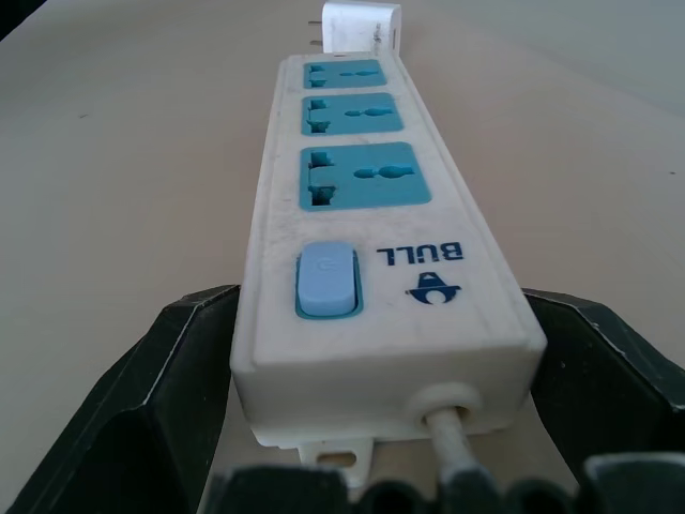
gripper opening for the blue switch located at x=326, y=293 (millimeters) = 10
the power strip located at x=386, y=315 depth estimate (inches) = 3.0
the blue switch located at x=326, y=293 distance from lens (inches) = 3.0
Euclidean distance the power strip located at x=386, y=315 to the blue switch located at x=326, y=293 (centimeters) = 1.1
